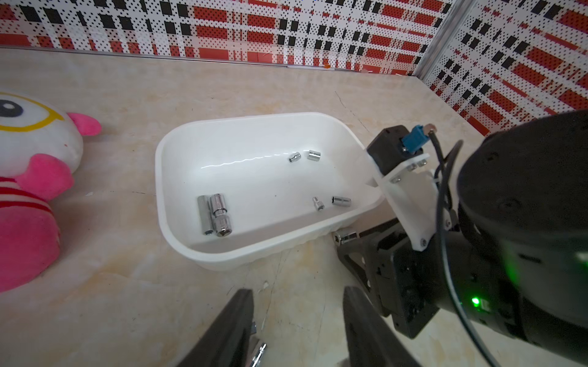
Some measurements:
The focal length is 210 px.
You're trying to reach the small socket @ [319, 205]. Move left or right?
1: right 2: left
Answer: 1
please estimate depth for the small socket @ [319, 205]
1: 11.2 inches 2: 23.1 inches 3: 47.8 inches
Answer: 1
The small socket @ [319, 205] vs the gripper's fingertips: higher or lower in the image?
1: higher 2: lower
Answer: 1
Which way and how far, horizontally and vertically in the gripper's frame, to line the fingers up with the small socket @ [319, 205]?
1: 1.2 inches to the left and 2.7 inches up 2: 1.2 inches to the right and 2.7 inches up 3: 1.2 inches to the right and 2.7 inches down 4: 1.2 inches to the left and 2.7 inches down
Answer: 3
